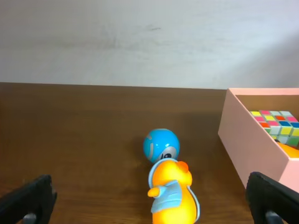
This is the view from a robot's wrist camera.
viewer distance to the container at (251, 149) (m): 0.283
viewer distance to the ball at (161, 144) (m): 0.313
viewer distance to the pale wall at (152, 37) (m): 0.565
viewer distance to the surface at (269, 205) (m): 0.077
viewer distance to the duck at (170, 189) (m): 0.238
